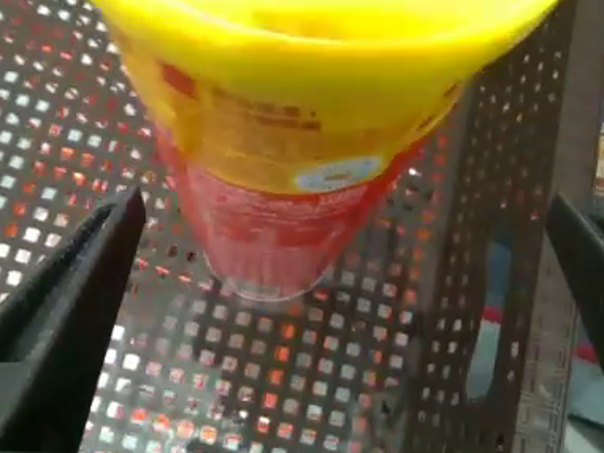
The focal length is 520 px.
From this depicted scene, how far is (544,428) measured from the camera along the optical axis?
0.618 ft

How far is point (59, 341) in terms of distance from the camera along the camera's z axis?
8.4 centimetres

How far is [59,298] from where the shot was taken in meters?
0.090

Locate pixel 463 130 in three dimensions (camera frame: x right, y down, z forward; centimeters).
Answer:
(9.6, -5.6, 30.6)

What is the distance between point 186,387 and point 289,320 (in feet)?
0.205

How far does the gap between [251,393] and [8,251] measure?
0.151 meters

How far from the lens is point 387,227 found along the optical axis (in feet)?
0.950

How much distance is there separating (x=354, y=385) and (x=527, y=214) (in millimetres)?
122

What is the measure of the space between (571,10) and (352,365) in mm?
202

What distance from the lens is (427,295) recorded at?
0.927 ft

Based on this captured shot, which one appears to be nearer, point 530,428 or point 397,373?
point 530,428

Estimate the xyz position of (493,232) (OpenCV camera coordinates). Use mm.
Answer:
(92, 3, 248)

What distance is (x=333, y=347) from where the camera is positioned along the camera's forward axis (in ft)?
0.902

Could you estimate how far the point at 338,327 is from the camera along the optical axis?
10.94 inches

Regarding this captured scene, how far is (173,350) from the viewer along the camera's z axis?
0.871 ft

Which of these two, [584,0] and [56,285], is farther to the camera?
[584,0]

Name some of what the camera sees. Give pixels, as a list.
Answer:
- can (290,182)

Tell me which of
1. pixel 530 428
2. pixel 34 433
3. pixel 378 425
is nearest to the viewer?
pixel 34 433
